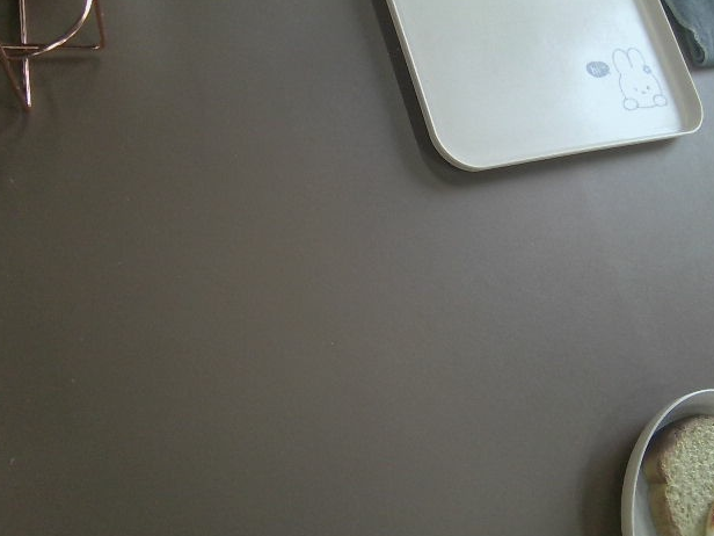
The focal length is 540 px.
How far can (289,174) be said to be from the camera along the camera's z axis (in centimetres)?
36.6

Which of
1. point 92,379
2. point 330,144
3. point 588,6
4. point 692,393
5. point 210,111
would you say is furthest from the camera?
point 588,6

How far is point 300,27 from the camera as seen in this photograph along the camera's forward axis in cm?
39.7

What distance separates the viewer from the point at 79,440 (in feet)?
0.945

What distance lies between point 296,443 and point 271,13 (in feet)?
0.980

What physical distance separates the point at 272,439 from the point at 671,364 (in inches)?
13.11

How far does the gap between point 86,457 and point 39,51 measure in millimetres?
239

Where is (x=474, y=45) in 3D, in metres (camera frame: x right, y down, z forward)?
(0.098, -0.185, 0.449)

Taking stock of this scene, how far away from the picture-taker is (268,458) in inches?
12.55

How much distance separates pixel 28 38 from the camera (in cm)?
32.9

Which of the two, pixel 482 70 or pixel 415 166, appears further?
pixel 482 70

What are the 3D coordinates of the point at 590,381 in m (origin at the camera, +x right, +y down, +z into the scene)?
(0.178, 0.086, 0.411)

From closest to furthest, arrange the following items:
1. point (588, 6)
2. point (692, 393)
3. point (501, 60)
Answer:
point (692, 393) < point (501, 60) < point (588, 6)

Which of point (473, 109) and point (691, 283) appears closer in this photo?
point (473, 109)

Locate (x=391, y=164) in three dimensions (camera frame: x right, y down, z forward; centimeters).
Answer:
(2.5, -7.6, 39.6)

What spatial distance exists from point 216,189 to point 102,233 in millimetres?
72

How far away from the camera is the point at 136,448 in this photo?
296 mm

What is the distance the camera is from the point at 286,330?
341 mm

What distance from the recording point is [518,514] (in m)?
0.365

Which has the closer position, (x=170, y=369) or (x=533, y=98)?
(x=170, y=369)

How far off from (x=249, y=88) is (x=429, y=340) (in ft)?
0.698

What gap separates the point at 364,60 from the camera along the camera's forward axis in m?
0.409

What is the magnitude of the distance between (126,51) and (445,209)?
241 mm
